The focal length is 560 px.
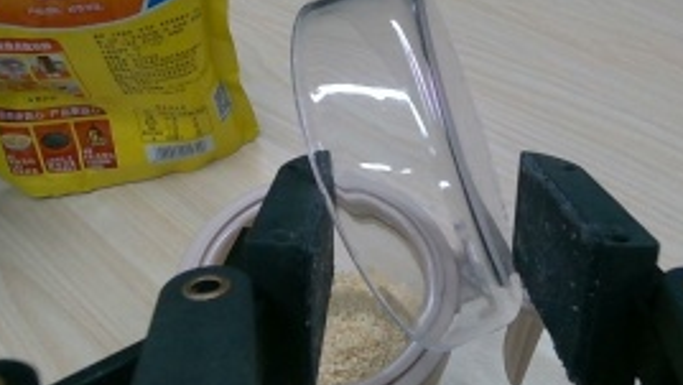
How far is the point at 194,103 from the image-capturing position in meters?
0.273

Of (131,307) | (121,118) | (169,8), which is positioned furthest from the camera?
(121,118)

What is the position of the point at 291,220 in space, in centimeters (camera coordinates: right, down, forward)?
(-0.7, 0.4, 8.0)

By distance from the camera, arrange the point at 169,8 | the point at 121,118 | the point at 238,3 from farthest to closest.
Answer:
the point at 238,3 > the point at 121,118 > the point at 169,8

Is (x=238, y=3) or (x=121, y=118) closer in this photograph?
(x=121, y=118)

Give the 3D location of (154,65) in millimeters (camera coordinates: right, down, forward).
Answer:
(-83, -57, 250)

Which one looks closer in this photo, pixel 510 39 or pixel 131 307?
pixel 131 307

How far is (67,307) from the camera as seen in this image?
26.0cm

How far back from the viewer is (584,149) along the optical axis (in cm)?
31.7

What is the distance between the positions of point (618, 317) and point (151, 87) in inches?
9.26

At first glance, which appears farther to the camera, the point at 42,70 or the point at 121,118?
the point at 121,118

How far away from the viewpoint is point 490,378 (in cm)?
23.3

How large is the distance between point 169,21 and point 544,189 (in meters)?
0.198

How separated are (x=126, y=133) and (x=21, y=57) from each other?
59 mm

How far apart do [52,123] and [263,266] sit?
24.3 cm

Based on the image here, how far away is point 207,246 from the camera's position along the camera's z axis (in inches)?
6.52

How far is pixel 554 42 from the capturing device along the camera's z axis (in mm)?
389

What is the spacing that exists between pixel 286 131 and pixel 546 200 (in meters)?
0.256

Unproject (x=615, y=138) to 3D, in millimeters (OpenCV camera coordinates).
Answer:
(166, -32, 323)

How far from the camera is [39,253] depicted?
0.915 ft

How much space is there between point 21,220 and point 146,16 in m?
0.133

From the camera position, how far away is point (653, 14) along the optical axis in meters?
0.412

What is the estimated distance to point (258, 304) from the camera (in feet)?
0.246
